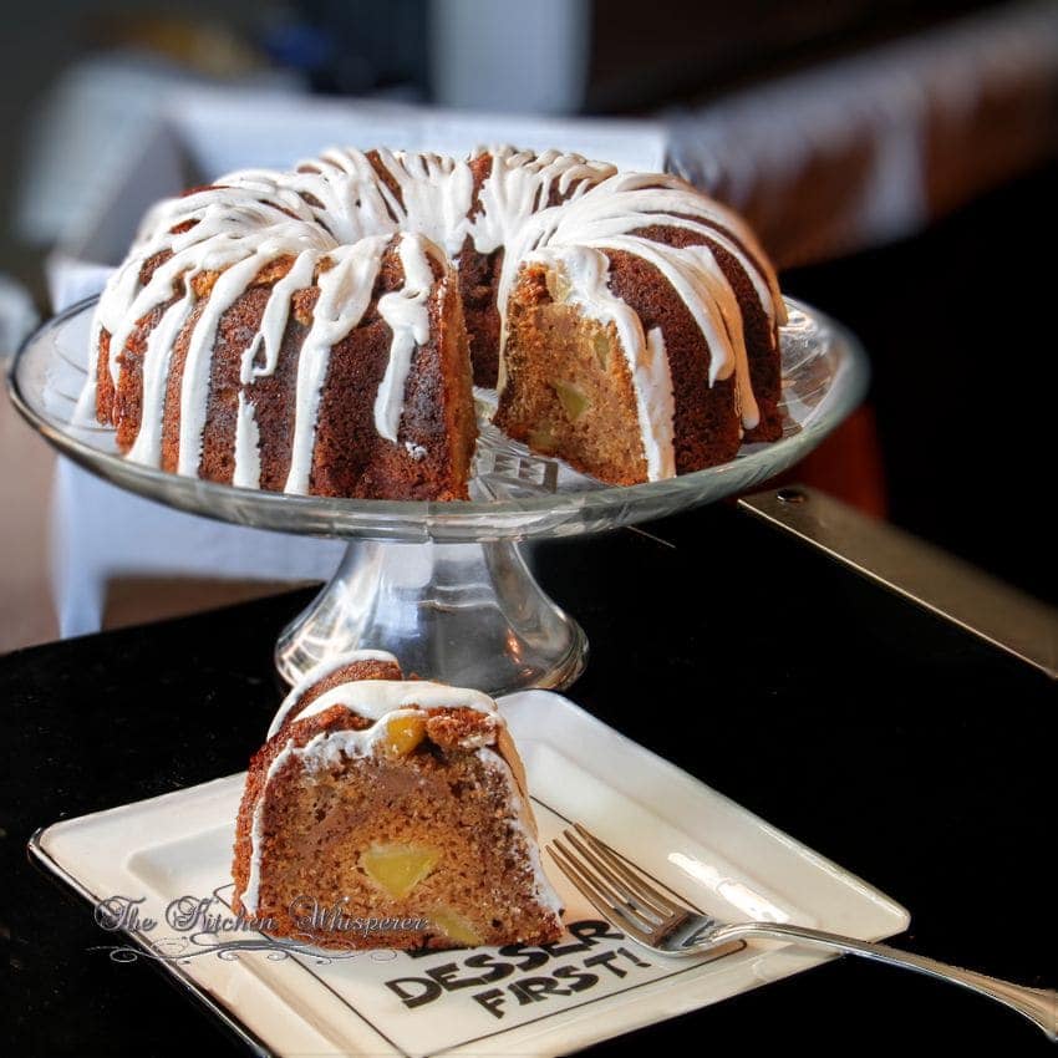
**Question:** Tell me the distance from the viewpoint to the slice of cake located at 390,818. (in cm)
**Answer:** Around 79.7 cm.

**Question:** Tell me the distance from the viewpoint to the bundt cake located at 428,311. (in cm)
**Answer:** Around 89.7 cm.

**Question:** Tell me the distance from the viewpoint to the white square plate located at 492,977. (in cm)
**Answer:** Around 78.2 cm.

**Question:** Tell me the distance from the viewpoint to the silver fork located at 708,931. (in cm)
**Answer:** Around 78.7 cm.

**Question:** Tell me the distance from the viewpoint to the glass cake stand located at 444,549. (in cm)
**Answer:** Around 101.5 cm.

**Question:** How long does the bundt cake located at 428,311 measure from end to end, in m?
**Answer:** It comes to about 0.238 m.

